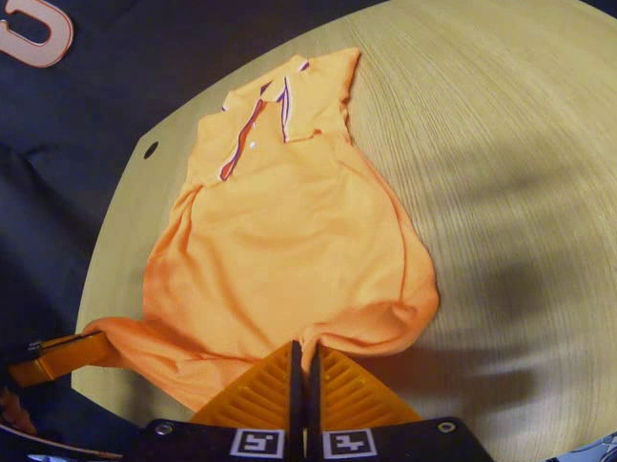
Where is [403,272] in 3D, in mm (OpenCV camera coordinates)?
(60, 30, 184)

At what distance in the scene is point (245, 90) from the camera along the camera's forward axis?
1.562 feet

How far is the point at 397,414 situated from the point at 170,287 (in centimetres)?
27.1

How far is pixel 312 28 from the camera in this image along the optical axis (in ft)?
1.646

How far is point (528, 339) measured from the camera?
5.11 inches

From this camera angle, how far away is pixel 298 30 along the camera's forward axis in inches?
19.89

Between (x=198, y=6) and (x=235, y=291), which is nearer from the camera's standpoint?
(x=235, y=291)

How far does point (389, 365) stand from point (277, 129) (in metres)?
0.303

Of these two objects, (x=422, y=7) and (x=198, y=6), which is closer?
(x=422, y=7)

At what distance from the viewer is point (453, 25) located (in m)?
0.289

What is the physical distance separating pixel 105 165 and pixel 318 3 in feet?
2.469

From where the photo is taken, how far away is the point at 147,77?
0.573m

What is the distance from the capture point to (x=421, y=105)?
254mm

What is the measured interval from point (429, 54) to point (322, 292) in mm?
323

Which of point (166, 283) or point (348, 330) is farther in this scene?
point (166, 283)

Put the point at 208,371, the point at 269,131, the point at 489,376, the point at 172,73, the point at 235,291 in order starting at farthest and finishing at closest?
the point at 172,73
the point at 269,131
the point at 235,291
the point at 208,371
the point at 489,376

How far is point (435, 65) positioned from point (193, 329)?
0.394 meters

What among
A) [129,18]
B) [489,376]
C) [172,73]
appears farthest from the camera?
[172,73]

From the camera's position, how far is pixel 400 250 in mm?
194

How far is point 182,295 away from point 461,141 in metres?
0.297

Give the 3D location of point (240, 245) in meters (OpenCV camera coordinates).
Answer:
(-0.062, 0.015, 0.274)

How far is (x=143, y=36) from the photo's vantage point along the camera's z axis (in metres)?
0.457

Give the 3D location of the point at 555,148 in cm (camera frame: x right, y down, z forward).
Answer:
(18.3, -6.7, 16.3)
